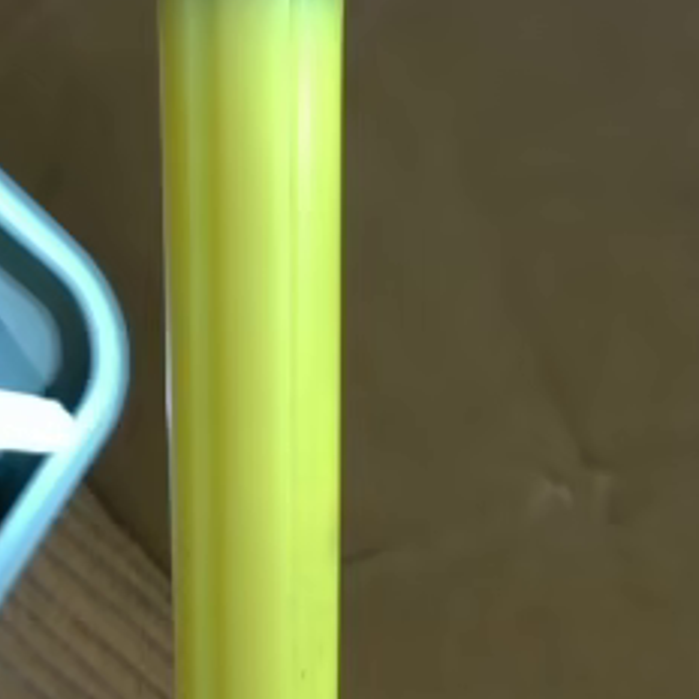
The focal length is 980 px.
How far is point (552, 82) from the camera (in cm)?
16.3
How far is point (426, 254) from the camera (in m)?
0.191
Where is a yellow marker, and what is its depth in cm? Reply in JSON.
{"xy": [248, 1], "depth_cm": 6.2}
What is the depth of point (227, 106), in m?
0.064
